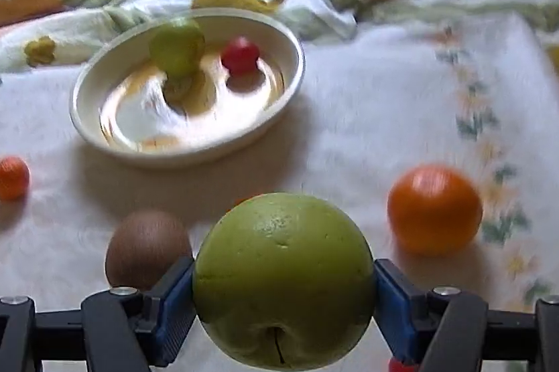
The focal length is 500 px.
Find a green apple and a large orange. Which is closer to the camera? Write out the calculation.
Green apple: at (283, 277), depth: about 11.1 cm
Large orange: at (432, 207), depth: about 27.3 cm
Compare the depths: 11.1 < 27.3
Closer to the camera: green apple
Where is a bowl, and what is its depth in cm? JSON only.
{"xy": [97, 105], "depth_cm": 41.3}
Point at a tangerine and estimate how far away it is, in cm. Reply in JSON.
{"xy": [7, 177], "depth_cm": 34.8}
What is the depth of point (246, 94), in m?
0.414
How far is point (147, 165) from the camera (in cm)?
35.8
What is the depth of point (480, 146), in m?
0.354
